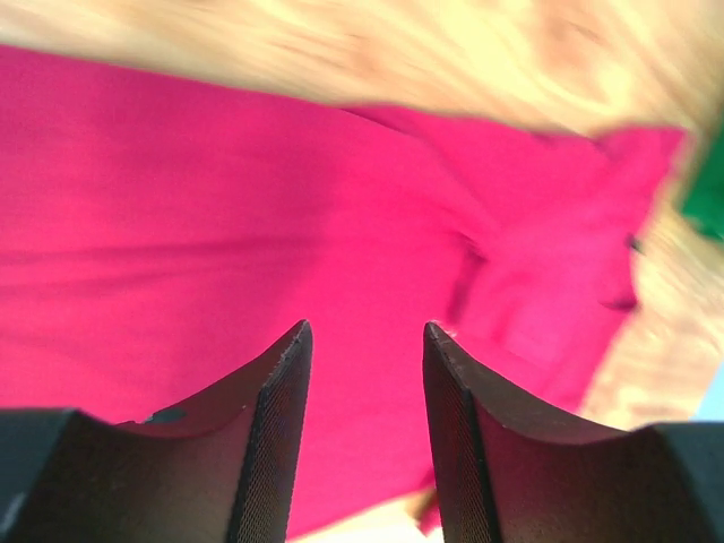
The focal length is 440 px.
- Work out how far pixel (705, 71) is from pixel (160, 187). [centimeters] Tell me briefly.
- The distance separating pixel (705, 71) and pixel (160, 187) is roughly 48.9 centimeters.
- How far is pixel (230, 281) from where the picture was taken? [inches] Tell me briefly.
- From where the picture was taken, pixel (230, 281) is about 9.8 inches away.
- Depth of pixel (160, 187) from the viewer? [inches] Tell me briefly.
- In camera coordinates, pixel (160, 187) has a depth of 8.4 inches.
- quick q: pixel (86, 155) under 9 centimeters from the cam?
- No.
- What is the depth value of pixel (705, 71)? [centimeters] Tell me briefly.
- Along the camera's viewing axis, pixel (705, 71) is 41.4 centimeters out.
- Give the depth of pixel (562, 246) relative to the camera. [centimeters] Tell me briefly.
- The estimated depth of pixel (562, 246) from the camera is 38.4 centimeters.
